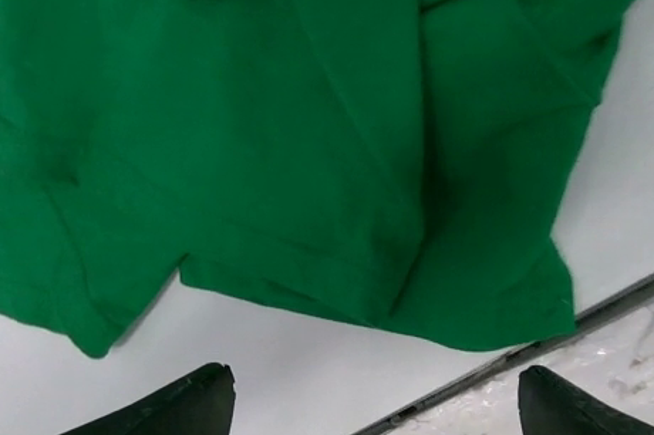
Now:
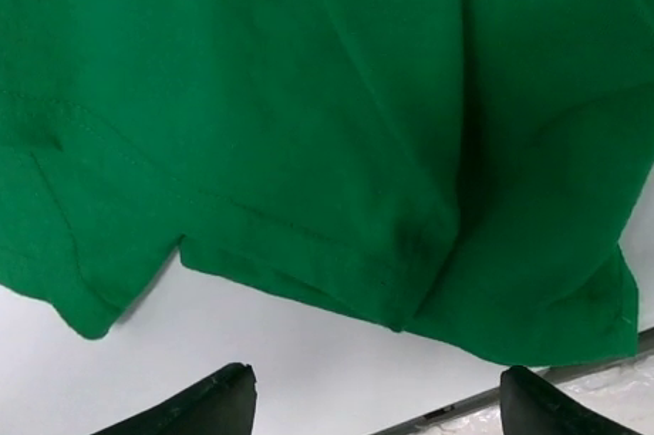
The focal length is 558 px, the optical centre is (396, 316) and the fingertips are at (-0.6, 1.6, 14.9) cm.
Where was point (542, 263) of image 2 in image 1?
[492, 257]
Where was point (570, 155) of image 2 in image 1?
[507, 167]
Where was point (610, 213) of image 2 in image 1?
[542, 212]
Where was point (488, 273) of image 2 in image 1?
[449, 270]
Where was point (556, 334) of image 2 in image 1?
[508, 318]
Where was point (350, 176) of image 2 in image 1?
[333, 195]
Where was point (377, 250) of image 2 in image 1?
[356, 257]
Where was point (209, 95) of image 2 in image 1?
[217, 132]
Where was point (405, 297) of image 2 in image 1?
[381, 298]
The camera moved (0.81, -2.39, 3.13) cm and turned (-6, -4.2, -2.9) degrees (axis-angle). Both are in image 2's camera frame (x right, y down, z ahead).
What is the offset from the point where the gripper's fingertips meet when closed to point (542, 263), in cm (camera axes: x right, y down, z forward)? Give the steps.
Same point in image 1: (492, 257)
Lens distortion: small
Corrected for the turn = (492, 257) rotated by (6, 4.2, 2.9) degrees = (541, 202)
Shift in y = 202 - 263 = -61 px
Pixels from centre = 202 - 316 = -114 px
Depth = (focal length × move down - pixels from centre × move ahead) / shift = (558 × (-2.39) - (-114) × 3.13) / (-61) = (-1333.62 - (-356.82)) / (-61) = -976.8 / (-61) = 16.0 cm
Right of the camera = (x - centre x) × depth / focal length = (542 - 396) × 16.0 / 558 = 4.2 cm
Down from the camera = (y - centre y) × depth / focal length = (263 - 316) × 16.0 / 558 = -1.5 cm
Offset = (right, down, depth) - fingertips = (4.2, -1.5, 16.0) - (-0.6, 1.6, 14.9) = (4.8, -3.1, 1.1) cm
Between the fingers? no
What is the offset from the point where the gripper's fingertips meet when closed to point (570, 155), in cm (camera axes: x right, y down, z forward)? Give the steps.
Same point in image 1: (507, 167)
Lens distortion: small
Corrected for the turn = (507, 167) rotated by (6, 4.2, 2.9) degrees = (564, 106)
Shift in y = 106 - 155 = -49 px
Pixels from centre = 106 - 316 = -210 px
Depth = (focal length × move down - pixels from centre × move ahead) / shift = (558 × (-2.39) - (-210) × 3.13) / (-49) = (-1333.62 - (-657.3)) / (-49) = -676.32 / (-49) = 13.8 cm
Right of the camera = (x - centre x) × depth / focal length = (570 - 396) × 13.8 / 558 = 4.3 cm
Down from the camera = (y - centre y) × depth / focal length = (155 - 316) × 13.8 / 558 = -4.0 cm
Offset = (right, down, depth) - fingertips = (4.3, -4.0, 13.8) - (-0.6, 1.6, 14.9) = (4.9, -5.6, -1.1) cm
Between the fingers? no
